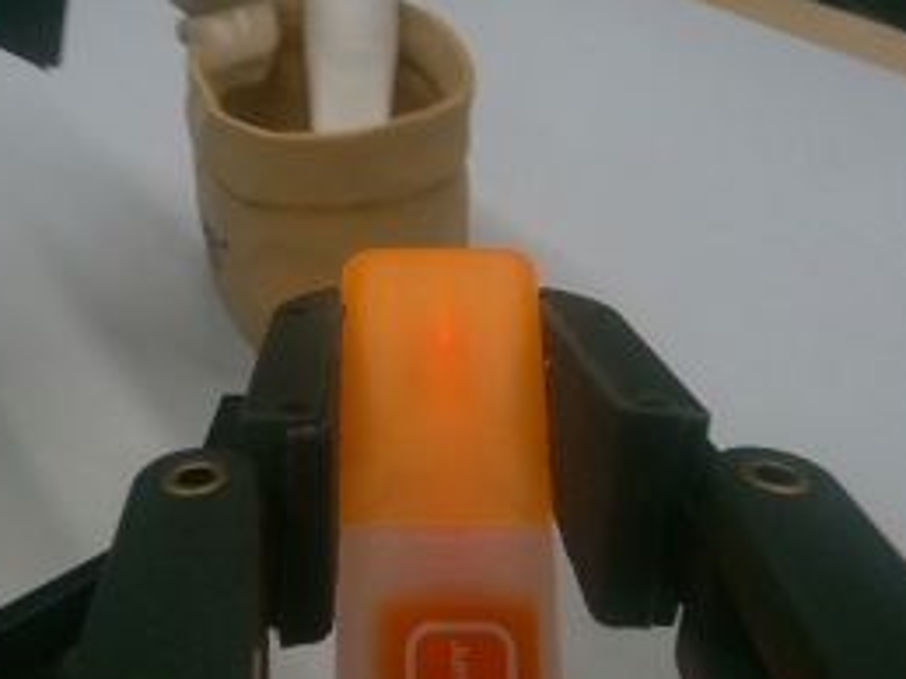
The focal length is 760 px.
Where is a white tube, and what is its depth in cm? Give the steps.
Pixel: (351, 33)
Edges: (306, 42), (397, 42)
Size in pixels = 397 - 306 = 91 px
Real size ≈ 2.3 cm
Depth = focal length × real size / size in pixels = 760 × 2.3 / 91 = 19.2 cm
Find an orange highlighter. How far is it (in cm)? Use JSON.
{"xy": [442, 411], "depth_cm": 8.1}
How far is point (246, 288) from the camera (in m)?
0.19
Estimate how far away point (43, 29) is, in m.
0.16
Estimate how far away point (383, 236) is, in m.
0.18
